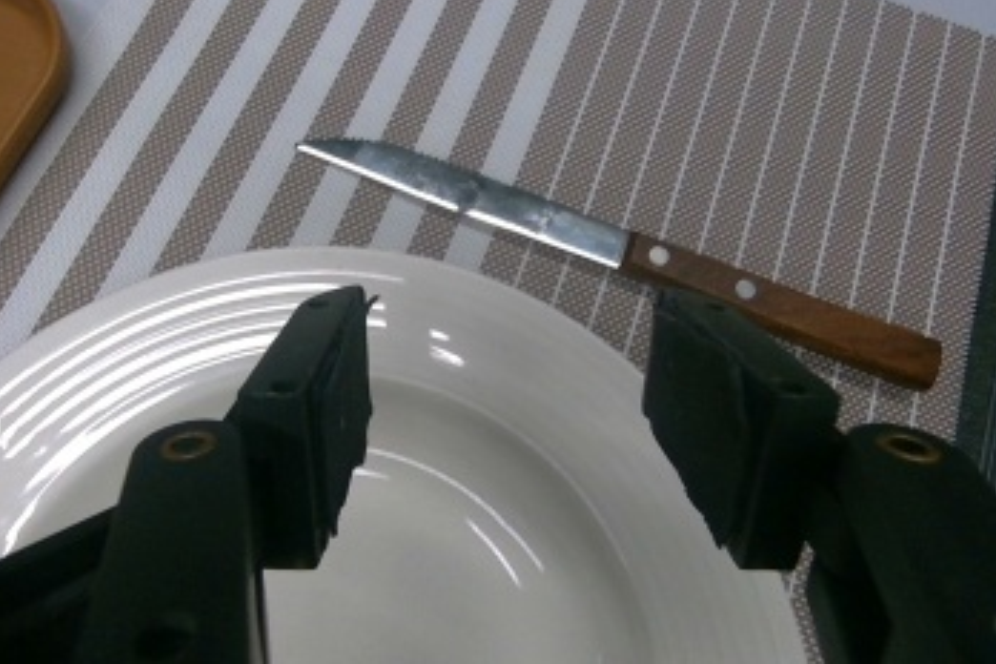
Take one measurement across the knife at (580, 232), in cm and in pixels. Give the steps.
Real span ≈ 19.2 cm
Opposite edges: (340, 140), (936, 369)
Span in the image = √((936 - 340)² + (369 - 140)²) = 638 px
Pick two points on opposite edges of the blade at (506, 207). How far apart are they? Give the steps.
Real span ≈ 10.3 cm
Opposite edges: (315, 140), (626, 249)
Span in the image = √((626 - 315)² + (249 - 140)²) = 330 px
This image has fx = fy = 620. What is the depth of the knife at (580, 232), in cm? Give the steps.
Distance from the camera = focal length × real span / span in the image = 620 × 19.2 / 638 = 18.7 cm
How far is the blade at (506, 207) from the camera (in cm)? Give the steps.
Distance from the camera = focal length × real span / span in the image = 620 × 10.3 / 330 = 19.4 cm
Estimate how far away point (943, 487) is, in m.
0.063
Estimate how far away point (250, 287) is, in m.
0.151
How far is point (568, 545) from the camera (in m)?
0.152
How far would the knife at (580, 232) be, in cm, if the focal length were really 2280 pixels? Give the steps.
Distance from the camera = focal length × real span / span in the image = 2280 × 19.2 / 638 = 68.6 cm
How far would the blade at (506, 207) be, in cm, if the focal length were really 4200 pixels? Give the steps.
Distance from the camera = focal length × real span / span in the image = 4200 × 10.3 / 330 = 131.1 cm
